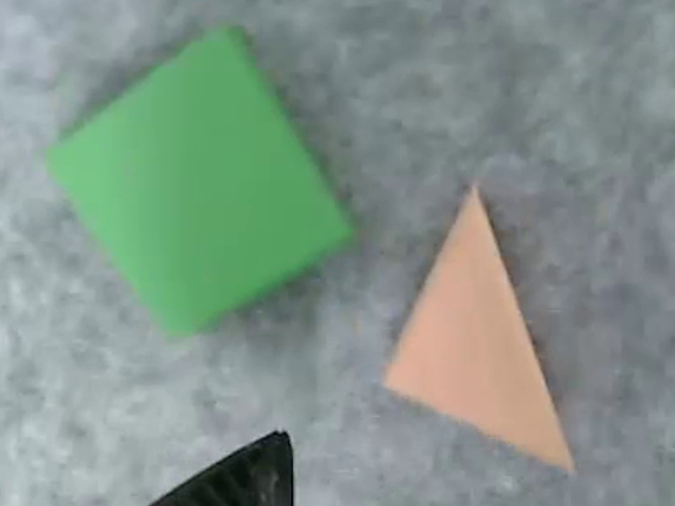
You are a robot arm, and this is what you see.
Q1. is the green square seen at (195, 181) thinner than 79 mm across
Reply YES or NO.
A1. YES

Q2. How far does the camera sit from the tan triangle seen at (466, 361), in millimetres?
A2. 131 mm

